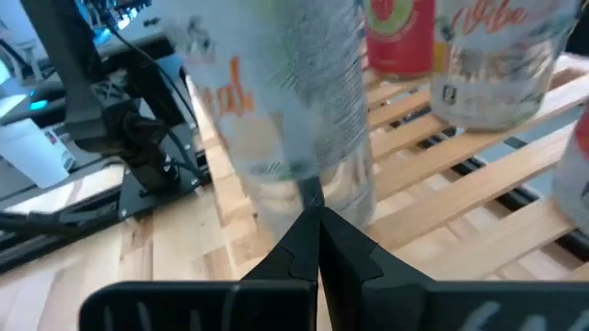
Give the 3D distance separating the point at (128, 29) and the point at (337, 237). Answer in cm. Roughly 99.9cm.
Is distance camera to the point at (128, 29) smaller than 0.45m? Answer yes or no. no
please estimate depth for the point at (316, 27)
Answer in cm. Depth: 7.7cm.
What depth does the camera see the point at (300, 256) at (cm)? I'd estimate 6.8cm.
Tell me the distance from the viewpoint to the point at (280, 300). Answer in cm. I'd say 3.5cm.
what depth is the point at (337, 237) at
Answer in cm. It's 7.9cm away.
